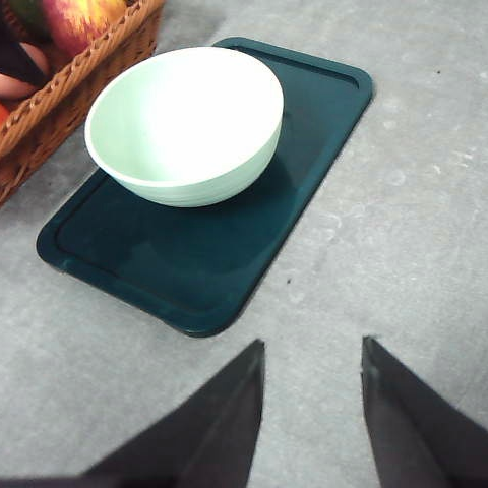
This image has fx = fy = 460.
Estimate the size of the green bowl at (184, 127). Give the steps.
Real size ≈ 12.7 cm
Edges: (85, 127), (280, 127)
Apparent size = 280 - 85 = 195 px
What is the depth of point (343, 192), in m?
0.35
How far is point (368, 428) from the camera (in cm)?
11.3
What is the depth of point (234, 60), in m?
0.34
